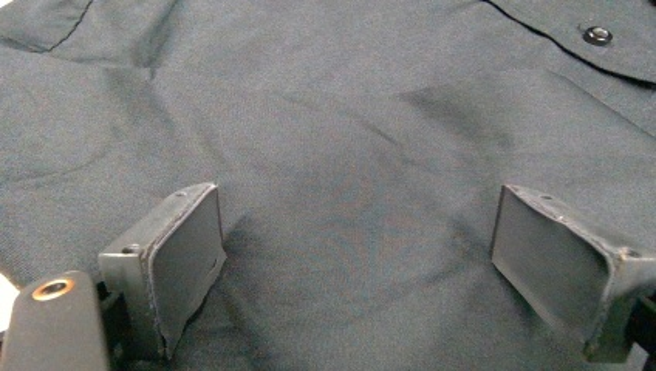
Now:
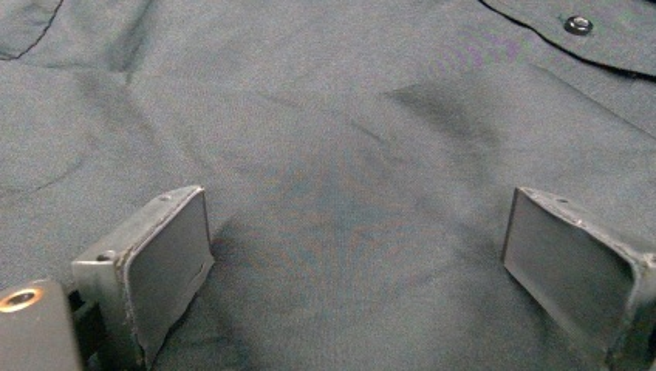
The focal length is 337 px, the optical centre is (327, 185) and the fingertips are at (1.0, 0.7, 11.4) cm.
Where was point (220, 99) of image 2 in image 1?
[239, 97]
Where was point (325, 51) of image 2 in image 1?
[343, 54]
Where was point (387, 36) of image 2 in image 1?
[404, 40]
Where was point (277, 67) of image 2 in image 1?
[296, 67]
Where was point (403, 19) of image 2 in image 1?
[420, 25]
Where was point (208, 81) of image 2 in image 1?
[228, 79]
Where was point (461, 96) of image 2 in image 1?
[477, 100]
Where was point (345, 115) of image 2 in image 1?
[360, 116]
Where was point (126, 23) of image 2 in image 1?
[152, 21]
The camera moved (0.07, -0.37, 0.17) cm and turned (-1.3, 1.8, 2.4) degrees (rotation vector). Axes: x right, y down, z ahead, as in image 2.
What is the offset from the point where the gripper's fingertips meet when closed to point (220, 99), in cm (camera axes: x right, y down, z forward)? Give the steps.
Match in image 1: (239, 97)
Lens distortion: small
With the camera's turn undone = (239, 97) rotated by (1.3, -1.8, -2.4) degrees = (223, 92)
Disparity in y = 92 - 99 = -7 px, too small to triangulate
Estimated depth: about 11.6 cm
Right of the camera = (x - centre x) * depth / focal length = (220 - 327) * 11.6 / 337 = -3.7 cm
Down from the camera = (y - centre y) * depth / focal length = (99 - 185) * 11.6 / 337 = -3.0 cm
Offset = (right, down, depth) - fingertips = (-3.7, -3.0, 11.6) - (1.0, 0.7, 11.4) = (-4.7, -3.7, 0.2) cm
If I closed now, would that point be between the fingertips? no
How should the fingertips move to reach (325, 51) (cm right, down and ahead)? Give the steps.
Match in image 1: (343, 54)
Lens distortion: small
With the camera's turn undone = (343, 54) rotated by (1.3, -1.8, -2.4) degrees = (327, 45)
Disparity in y = 45 - 51 = -6 px, too small to triangulate
Estimated depth: about 13.7 cm
Right of the camera = (x - centre x) * depth / focal length = (325 - 327) * 13.7 / 337 = -0.1 cm
Down from the camera = (y - centre y) * depth / focal length = (51 - 185) * 13.7 / 337 = -5.4 cm
Offset = (right, down, depth) - fingertips = (-0.1, -5.4, 13.7) - (1.0, 0.7, 11.4) = (-1.1, -6.1, 2.3) cm
If I closed now, would that point be between the fingertips? no
